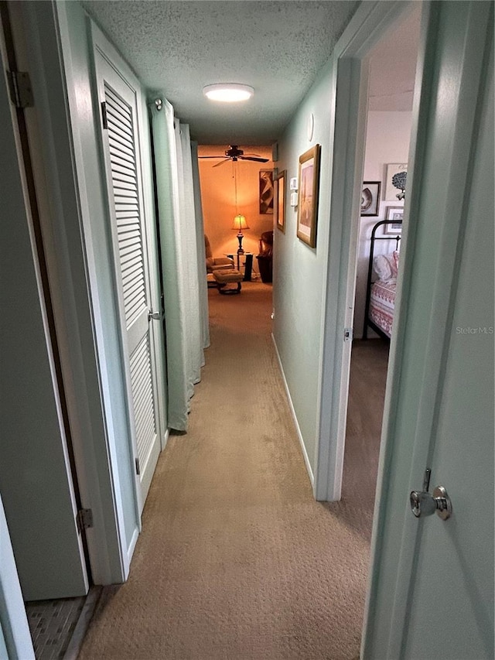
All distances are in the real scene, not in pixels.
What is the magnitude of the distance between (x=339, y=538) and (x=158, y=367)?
1.35 meters

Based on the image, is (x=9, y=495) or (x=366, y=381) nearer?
(x=9, y=495)

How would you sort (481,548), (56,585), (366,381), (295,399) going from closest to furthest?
1. (481,548)
2. (56,585)
3. (295,399)
4. (366,381)

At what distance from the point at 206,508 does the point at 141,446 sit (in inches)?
18.4

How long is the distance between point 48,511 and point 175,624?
638 mm

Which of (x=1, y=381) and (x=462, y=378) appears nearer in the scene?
(x=462, y=378)

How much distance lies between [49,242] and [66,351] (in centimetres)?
36

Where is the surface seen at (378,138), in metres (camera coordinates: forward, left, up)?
(4.13, -1.36, 1.98)

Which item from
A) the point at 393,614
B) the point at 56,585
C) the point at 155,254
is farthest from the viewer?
the point at 155,254

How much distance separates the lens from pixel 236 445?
2.60m

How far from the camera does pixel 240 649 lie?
141cm

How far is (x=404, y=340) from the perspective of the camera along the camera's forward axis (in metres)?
0.97

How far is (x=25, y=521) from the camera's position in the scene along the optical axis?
57.7 inches

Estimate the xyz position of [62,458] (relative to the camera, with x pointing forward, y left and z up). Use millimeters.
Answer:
(1402, 651, -451)

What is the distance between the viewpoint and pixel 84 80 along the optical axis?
1313mm

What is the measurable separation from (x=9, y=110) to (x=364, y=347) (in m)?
3.92

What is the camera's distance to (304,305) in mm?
2455

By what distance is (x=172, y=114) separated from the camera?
2.43 m

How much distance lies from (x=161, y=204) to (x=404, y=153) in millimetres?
3029

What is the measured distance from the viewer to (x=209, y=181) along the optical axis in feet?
25.1

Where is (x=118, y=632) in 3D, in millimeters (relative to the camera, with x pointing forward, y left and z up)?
(1467, 473, -1111)

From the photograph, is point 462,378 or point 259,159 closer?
point 462,378

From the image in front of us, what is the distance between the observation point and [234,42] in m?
1.50
